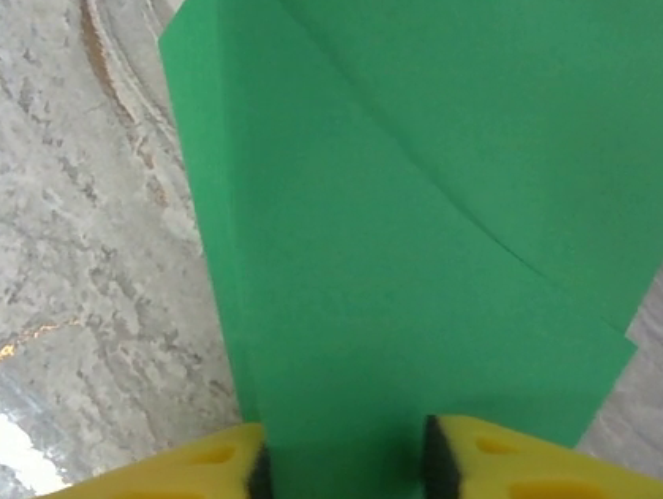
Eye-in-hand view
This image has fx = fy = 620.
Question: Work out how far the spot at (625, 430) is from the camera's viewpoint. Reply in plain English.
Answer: It's about 4.2 inches away.

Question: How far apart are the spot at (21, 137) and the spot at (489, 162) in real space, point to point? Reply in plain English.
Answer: Estimated: 3.1 inches.

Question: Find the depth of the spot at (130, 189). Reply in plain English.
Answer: 4.1 inches or so.

